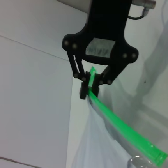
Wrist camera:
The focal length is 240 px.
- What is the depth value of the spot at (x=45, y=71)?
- Around 72.4 centimeters
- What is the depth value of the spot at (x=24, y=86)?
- Around 64.4 centimeters
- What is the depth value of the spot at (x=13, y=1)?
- Around 87.8 centimeters
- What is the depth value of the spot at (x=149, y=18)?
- Around 39.4 centimeters
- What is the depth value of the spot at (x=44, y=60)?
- Around 75.6 centimeters
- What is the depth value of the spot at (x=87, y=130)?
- Around 47.2 centimeters
